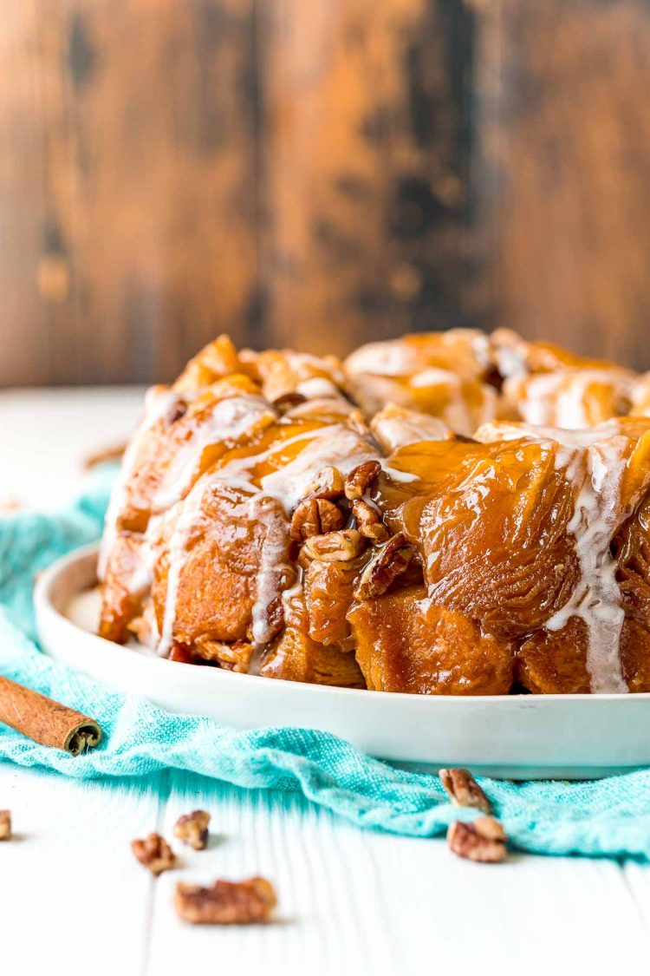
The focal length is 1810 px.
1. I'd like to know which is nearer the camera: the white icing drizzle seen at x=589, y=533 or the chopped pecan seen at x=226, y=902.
The chopped pecan.
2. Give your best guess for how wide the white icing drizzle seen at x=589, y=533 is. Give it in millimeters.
18 mm.
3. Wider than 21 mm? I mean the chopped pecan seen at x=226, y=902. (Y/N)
N.
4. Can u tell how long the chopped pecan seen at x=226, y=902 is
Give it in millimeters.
24 mm.
